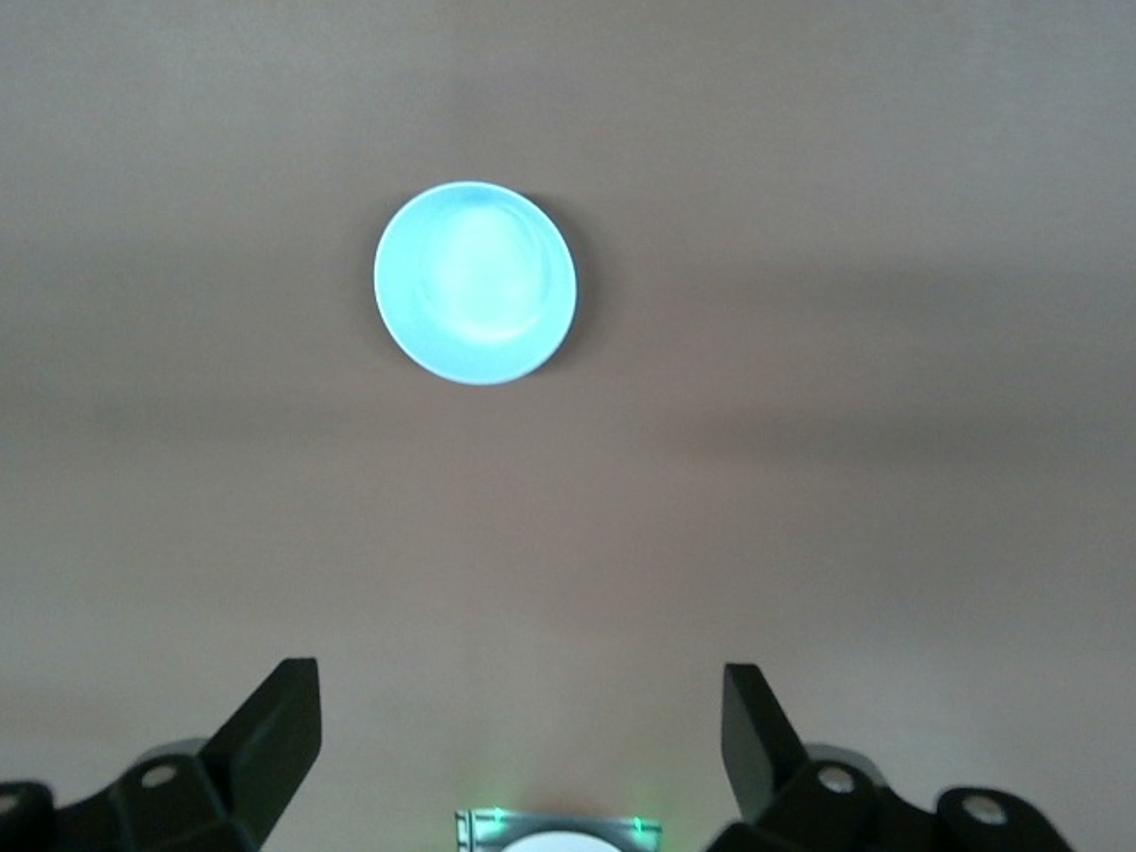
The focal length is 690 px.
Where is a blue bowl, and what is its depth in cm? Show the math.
Location: (474, 281)
Opposite edges: (373, 283), (577, 283)
Span in pixels = 577 - 373 = 204 px
Real span ≈ 12.1 cm
Depth = focal length * real span / span in pixels = 690 * 12.1 / 204 = 40.9 cm
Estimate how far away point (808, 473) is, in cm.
49.3
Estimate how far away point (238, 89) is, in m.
0.408
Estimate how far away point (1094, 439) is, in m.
0.474
